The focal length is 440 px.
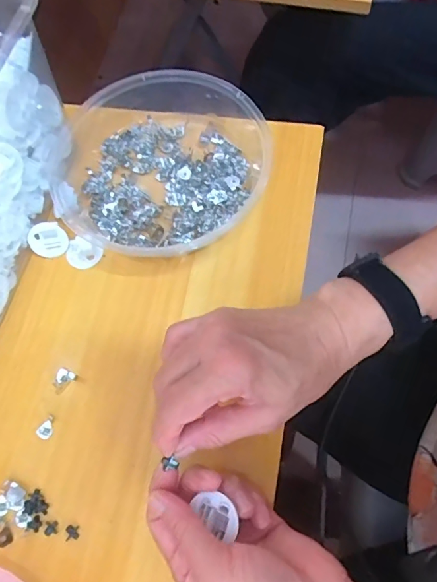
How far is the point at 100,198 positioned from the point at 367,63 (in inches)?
16.71

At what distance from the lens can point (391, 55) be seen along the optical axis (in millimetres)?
585

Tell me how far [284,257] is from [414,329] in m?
0.13

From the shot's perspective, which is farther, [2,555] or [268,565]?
[2,555]

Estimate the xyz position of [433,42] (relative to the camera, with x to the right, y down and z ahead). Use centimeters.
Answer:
(27.2, -31.5, 56.4)

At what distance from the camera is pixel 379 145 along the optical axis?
998 mm

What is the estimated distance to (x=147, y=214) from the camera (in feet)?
1.32

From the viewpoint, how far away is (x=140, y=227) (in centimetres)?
39.7

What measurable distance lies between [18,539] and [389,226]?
82.1cm

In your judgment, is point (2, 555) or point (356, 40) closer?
point (2, 555)

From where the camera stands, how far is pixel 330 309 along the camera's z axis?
0.897ft

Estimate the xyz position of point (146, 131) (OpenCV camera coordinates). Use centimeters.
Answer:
(-7.1, -15.6, 43.5)

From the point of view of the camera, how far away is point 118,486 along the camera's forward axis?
32.7cm

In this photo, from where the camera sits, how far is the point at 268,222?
389 mm

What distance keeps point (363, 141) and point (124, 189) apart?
768mm

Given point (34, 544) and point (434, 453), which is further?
point (434, 453)

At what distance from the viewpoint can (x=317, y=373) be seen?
0.26 meters

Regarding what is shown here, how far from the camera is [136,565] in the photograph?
0.31 m

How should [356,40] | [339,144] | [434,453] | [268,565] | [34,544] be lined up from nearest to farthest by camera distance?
[268,565] → [34,544] → [434,453] → [356,40] → [339,144]

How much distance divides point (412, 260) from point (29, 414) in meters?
0.30

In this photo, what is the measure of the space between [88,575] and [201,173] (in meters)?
0.33

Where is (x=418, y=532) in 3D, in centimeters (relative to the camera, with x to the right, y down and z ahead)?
(15.1, 18.2, 33.5)

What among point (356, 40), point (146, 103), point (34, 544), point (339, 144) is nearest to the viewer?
point (34, 544)
